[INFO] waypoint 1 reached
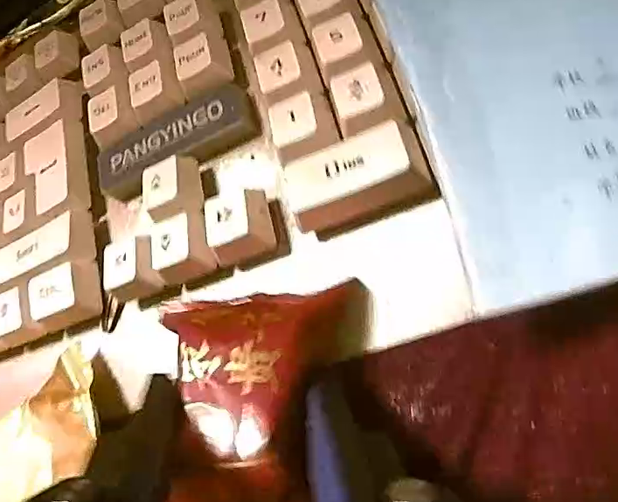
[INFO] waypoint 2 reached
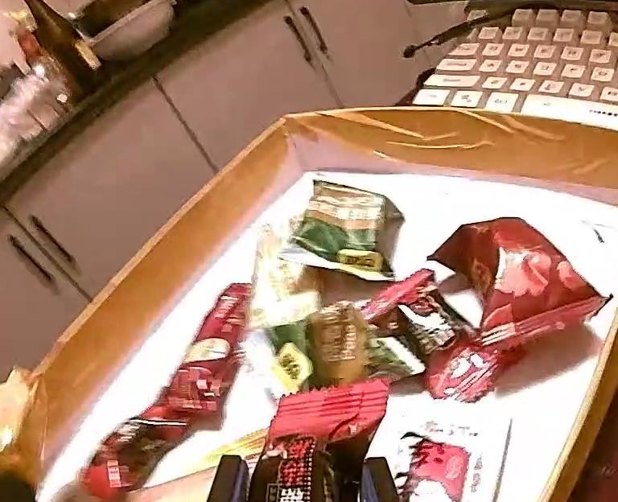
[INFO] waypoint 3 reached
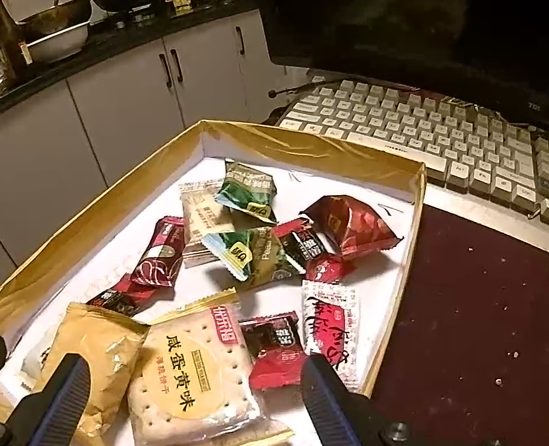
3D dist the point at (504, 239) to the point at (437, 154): 10.3 cm.
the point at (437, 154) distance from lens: 32.6 cm.
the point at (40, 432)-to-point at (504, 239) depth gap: 21.1 cm.
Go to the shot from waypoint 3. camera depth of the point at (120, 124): 101.2 cm.
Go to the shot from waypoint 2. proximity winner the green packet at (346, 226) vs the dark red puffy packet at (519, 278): The dark red puffy packet.
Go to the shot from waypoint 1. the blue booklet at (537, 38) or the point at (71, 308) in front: The blue booklet at (537, 38).
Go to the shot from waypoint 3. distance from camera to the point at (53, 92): 78.4 cm.
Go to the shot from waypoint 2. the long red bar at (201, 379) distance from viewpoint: 21.1 cm.
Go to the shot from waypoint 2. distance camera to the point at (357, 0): 117.8 cm.
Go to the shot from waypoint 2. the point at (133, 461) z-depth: 19.0 cm.
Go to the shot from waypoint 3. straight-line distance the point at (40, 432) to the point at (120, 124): 109.3 cm.
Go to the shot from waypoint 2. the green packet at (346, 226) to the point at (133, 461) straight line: 14.3 cm.
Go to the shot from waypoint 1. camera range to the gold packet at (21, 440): 14.1 cm.
